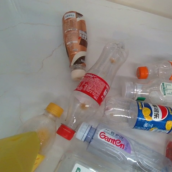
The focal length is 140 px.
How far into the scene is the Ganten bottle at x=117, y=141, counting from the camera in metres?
0.241m
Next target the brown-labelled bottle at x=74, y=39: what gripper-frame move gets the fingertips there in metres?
left 0.074m, then up 0.028m, then forward 0.259m
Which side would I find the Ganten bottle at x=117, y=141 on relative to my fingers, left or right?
right
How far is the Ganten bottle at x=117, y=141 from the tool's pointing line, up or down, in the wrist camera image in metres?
down 0.119m
